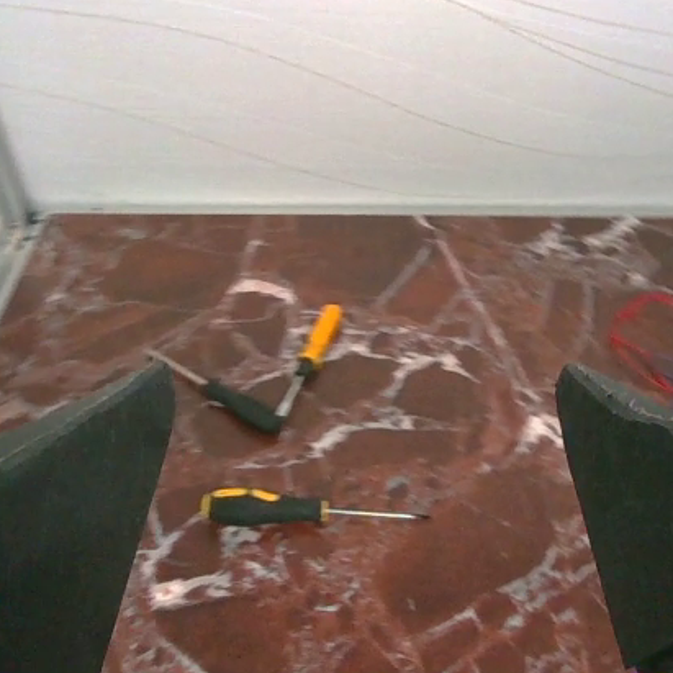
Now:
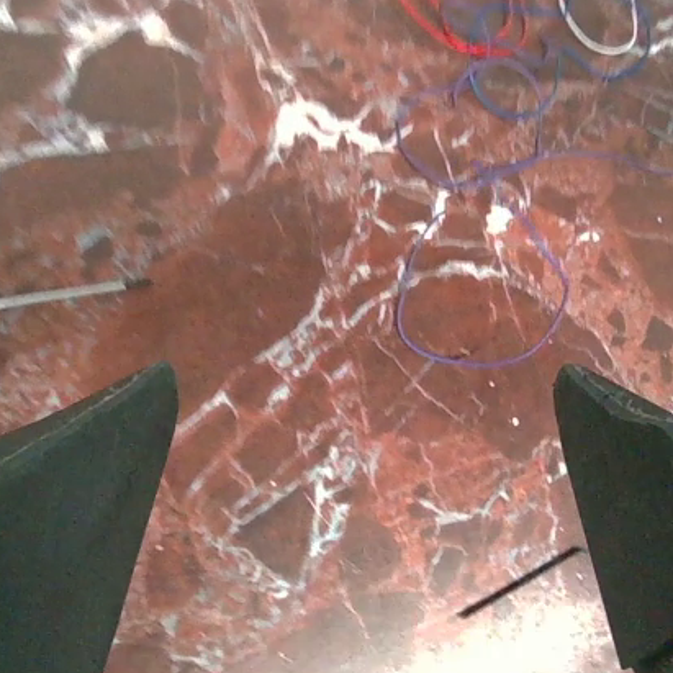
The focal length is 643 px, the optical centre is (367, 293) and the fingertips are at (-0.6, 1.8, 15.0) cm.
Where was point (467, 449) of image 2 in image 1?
out of view
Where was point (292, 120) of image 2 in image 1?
[536, 426]
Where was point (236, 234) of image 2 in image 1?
[491, 497]
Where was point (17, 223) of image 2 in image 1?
[352, 466]
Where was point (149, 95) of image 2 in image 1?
[442, 400]
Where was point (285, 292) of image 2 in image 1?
[524, 544]
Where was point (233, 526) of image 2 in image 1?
out of view
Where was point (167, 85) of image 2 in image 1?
[454, 396]
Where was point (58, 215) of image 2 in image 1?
[377, 465]
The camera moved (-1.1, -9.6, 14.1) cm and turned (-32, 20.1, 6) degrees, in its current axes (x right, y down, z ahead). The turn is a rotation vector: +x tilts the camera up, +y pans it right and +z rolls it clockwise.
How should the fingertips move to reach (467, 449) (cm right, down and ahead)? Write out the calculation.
Match in image 1: out of view, so can't triangulate
Estimated depth ~ 34.6 cm
Right of the camera = (x - centre x) * depth / focal length = (467 - 367) * 34.6 / 643 = 5.4 cm
Down from the camera = (y - centre y) * depth / focal length = (449 - 293) * 34.6 / 643 = 8.4 cm
Offset = (right, down, depth) - fingertips = (5.4, 8.4, 34.6) - (-0.6, 1.8, 15.0) = (6.0, 6.6, 19.6) cm
Between the fingers? no
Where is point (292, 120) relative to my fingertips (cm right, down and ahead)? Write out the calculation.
Match in image 1: (536, 426)
Lens distortion: small
Without the rotation = (536, 426) rotated by (32, -20.1, -6) degrees = (297, 46)
Shift in y = 46 - 120 = -74 px
Pixels from centre = 46 - 293 = -247 px
Depth = (focal length * move down - pixels from centre * move ahead) / shift = (643 * (-9.6) - (-247) * 14.1) / (-74) = (-6172.8 - (-3482.7)) / (-74) = -2690.1 / (-74) = 36.4 cm
Right of the camera = (x - centre x) * depth / focal length = (292 - 367) * 36.4 / 643 = -4.2 cm
Down from the camera = (y - centre y) * depth / focal length = (120 - 293) * 36.4 / 643 = -9.8 cm
Offset = (right, down, depth) - fingertips = (-4.2, -9.8, 36.4) - (-0.6, 1.8, 15.0) = (-3.6, -11.6, 21.4) cm
Between the fingers? no
